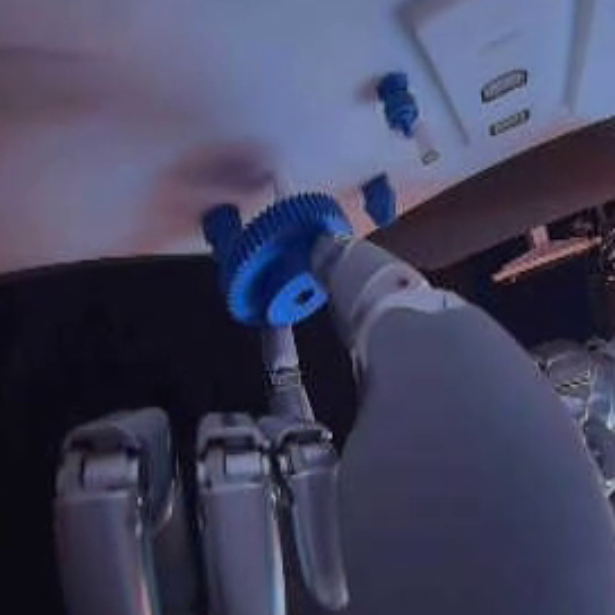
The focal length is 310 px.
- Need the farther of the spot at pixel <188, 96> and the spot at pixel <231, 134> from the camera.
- the spot at pixel <231, 134>
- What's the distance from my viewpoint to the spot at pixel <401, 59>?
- 10.5 centimetres
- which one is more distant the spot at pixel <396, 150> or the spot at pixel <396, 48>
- the spot at pixel <396, 150>
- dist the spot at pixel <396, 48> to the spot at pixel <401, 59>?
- 0.7 centimetres
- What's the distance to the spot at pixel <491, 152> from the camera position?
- 18.2 centimetres
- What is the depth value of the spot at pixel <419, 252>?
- 43.9 centimetres
